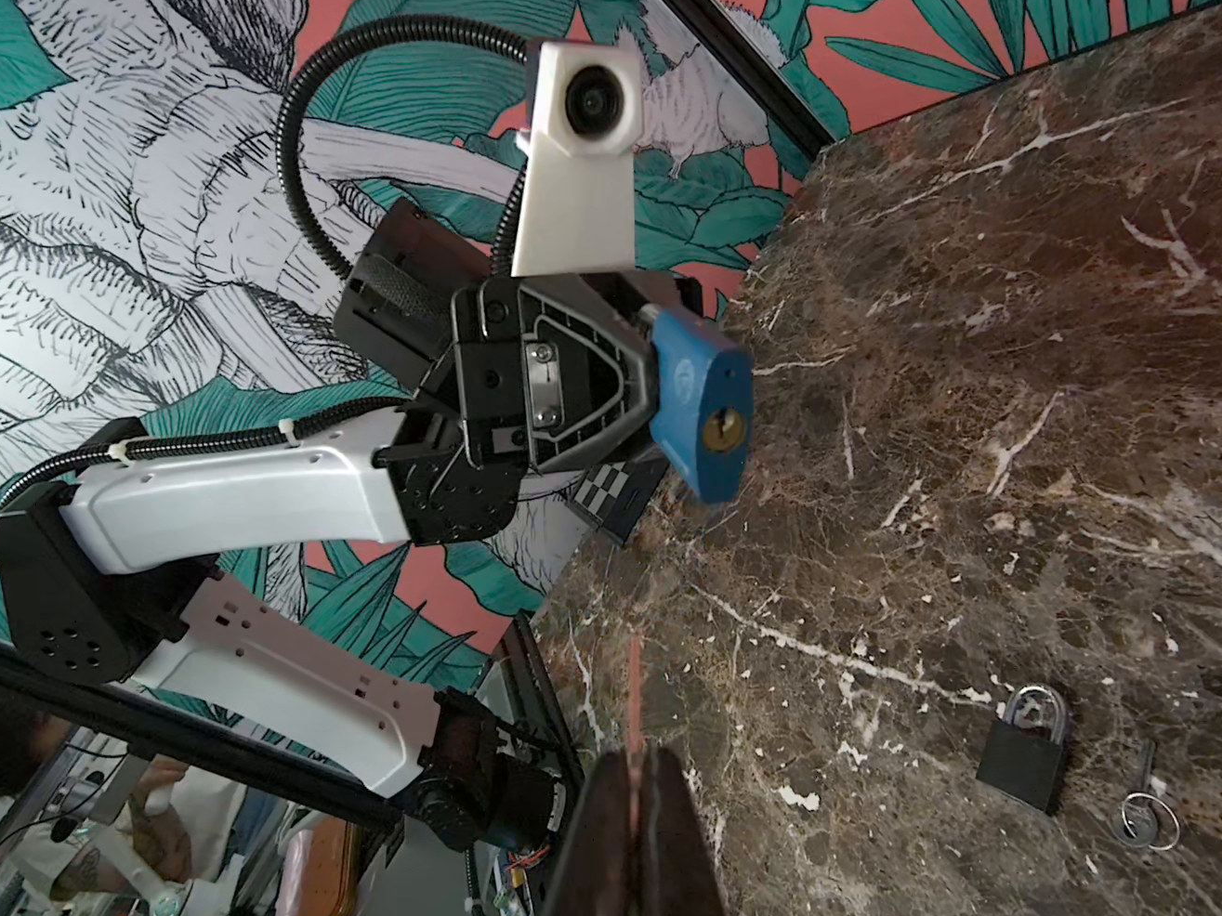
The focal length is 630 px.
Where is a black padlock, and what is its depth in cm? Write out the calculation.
Pixel: (1028, 751)
Edge pixels: (1014, 797), (1044, 685)
Span in pixels = √((1044 - 1014)² + (797 - 685)²) = 116 px
Real span ≈ 5.2 cm
Depth = focal length · real span / span in pixels = 630 · 5.2 / 116 = 28.2 cm
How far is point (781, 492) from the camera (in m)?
0.535
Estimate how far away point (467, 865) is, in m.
0.595
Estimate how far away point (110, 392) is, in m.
0.652
